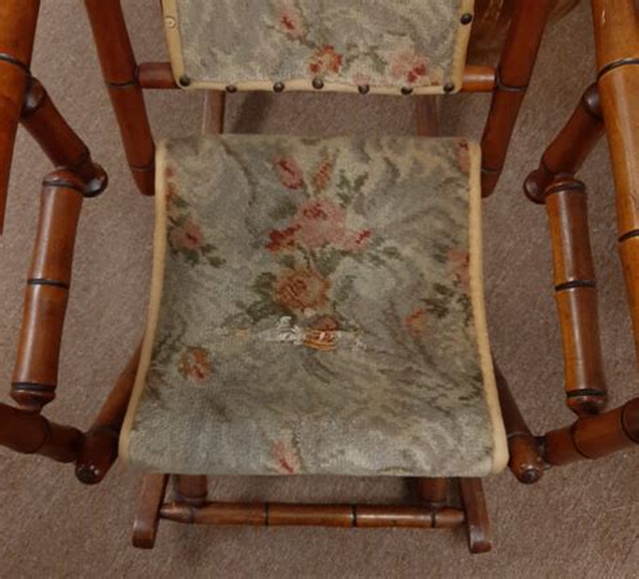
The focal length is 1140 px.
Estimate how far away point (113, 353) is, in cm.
169.7
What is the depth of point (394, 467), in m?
1.19
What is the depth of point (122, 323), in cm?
171.5
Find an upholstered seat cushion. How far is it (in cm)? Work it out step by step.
Pixel: (316, 310)
Edges: (146, 337), (480, 291)
Span in pixels = √((480 − 146)² + (337 − 291)²) = 337 px
Real span ≈ 39.0 cm
Depth = focal length × real span / span in pixels = 1140 × 39.0 / 337 = 131.9 cm
